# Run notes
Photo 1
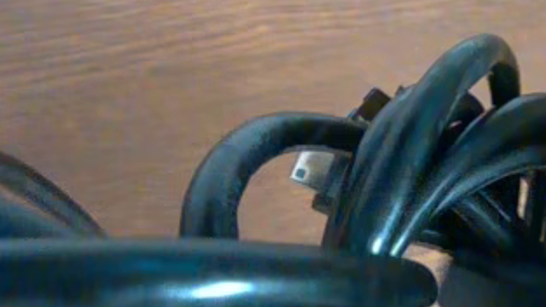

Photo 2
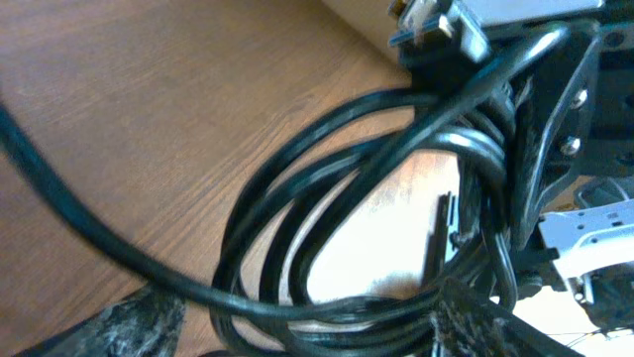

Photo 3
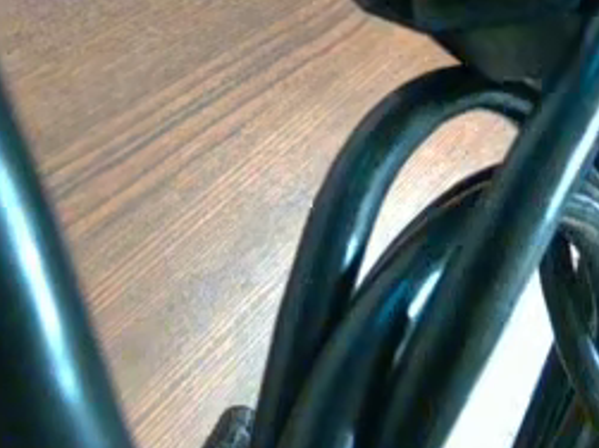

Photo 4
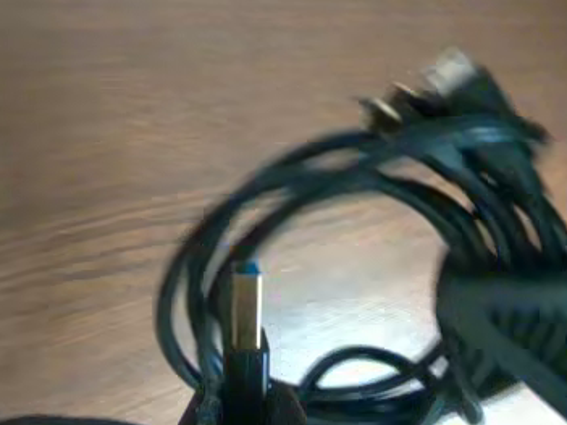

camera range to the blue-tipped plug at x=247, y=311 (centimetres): 8.2
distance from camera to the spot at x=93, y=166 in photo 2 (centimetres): 32.6
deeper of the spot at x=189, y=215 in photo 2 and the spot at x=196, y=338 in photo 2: spot at x=189, y=215 in photo 2
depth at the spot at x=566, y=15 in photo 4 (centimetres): 60.8
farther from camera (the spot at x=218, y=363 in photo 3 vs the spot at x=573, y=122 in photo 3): spot at x=218, y=363 in photo 3
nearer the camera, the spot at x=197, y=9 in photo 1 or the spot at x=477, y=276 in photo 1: spot at x=477, y=276 in photo 1
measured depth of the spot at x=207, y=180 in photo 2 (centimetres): 38.4
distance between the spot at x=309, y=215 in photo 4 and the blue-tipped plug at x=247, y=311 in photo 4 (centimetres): 27.6
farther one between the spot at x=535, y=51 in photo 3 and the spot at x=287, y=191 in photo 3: spot at x=287, y=191 in photo 3
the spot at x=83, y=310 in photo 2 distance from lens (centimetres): 26.1
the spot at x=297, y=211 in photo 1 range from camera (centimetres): 31.9
